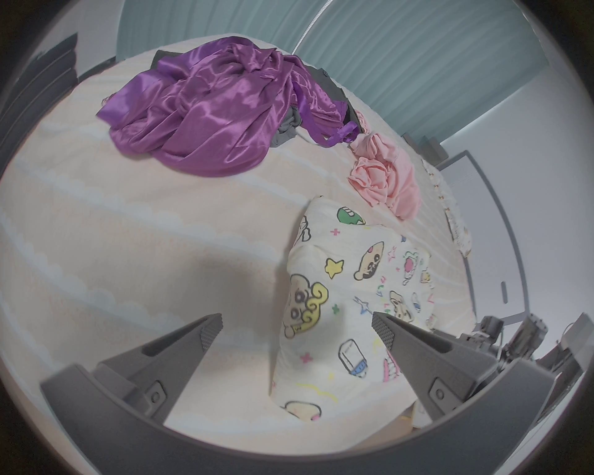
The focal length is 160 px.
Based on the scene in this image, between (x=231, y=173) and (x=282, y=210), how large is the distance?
0.070m

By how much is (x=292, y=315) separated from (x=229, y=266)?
6.6 cm

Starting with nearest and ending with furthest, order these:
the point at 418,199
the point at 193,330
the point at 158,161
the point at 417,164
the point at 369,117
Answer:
the point at 193,330, the point at 158,161, the point at 418,199, the point at 369,117, the point at 417,164

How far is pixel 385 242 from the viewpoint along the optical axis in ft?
0.582

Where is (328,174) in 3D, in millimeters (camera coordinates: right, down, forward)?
(53, -104, 251)

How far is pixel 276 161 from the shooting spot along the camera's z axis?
0.668 ft

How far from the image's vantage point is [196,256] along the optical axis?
119 millimetres

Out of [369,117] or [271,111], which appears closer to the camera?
[271,111]

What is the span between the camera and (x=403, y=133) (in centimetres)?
131.8

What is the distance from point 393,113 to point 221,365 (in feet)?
6.225

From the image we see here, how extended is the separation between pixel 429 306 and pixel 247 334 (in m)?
0.291

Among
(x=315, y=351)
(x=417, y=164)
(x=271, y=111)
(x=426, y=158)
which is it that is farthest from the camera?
(x=426, y=158)

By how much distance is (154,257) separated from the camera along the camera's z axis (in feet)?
0.329

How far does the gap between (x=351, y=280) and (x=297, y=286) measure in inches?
2.36

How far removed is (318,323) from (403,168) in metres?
0.334

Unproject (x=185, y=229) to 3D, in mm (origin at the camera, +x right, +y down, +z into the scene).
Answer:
(-95, -7, 121)

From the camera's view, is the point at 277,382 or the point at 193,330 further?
the point at 277,382

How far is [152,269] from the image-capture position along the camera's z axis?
9.7 centimetres

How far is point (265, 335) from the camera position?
12.3cm

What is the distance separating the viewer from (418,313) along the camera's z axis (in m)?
0.192

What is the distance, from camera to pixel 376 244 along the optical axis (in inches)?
6.73

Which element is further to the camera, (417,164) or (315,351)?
(417,164)

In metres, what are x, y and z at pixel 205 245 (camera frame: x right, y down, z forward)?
(-0.077, 0.007, 0.126)
